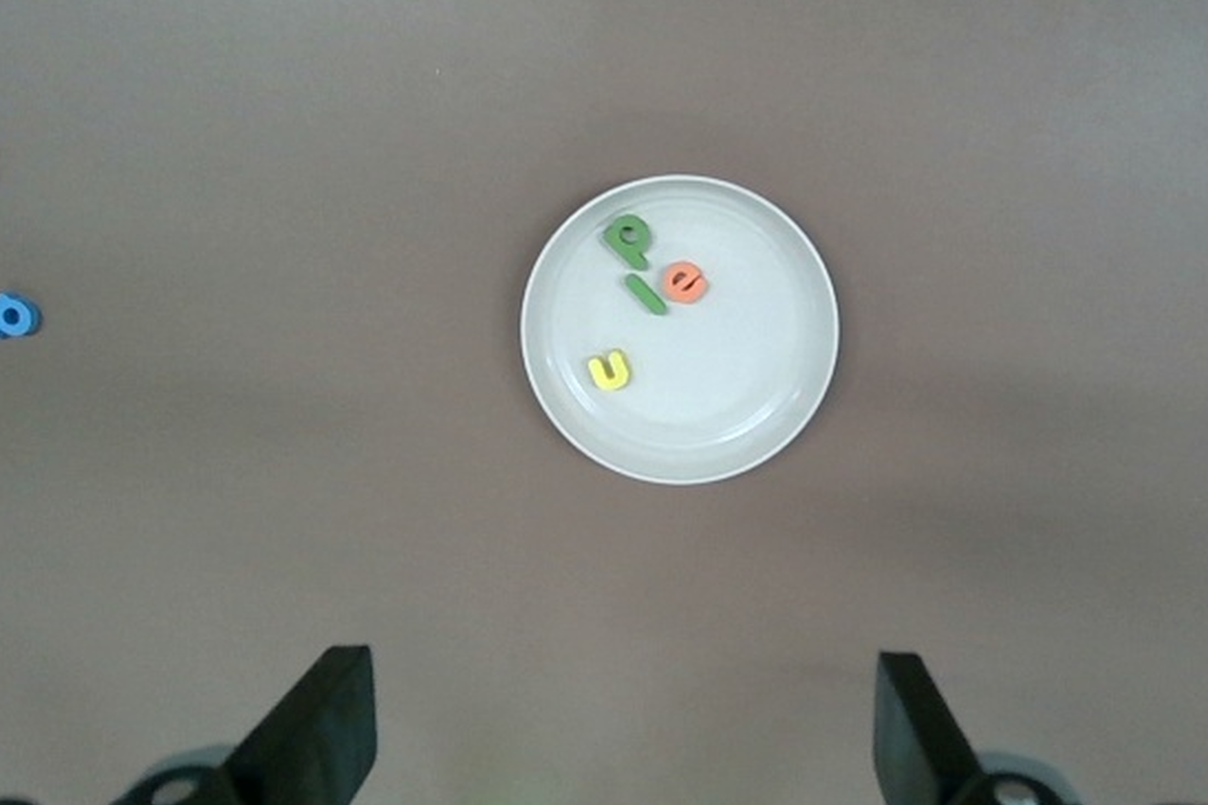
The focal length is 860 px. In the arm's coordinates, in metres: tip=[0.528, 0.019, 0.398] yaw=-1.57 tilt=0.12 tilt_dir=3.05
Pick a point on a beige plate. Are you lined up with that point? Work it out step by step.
Beige plate: at (715, 415)
Spot straight below the gripper: (671, 311)
Gap right in the picture ≈ 0.028 m
Gap up in the picture ≈ -0.071 m
Picture right, in the arm's axes = (cos(yaw), sin(yaw)) = (cos(-1.57), sin(-1.57)) = (0.001, -1.000)
Picture up, in the arm's axes = (-sin(yaw), cos(yaw)) = (1.000, 0.001)
Move = gap right × picture right + gap up × picture up = 0.028 × (0.001, -1.000) + (-0.071) × (1.000, 0.001) = (-0.071, -0.028) m
Goal = tip + move = (0.528, 0.019) + (-0.071, -0.028) = (0.457, -0.009) m
Length of the move = √((-0.071)² + (-0.028)²) = 0.076 m
Lined up (within 0.02 m)? 0.076 ≥ 0.02, so no
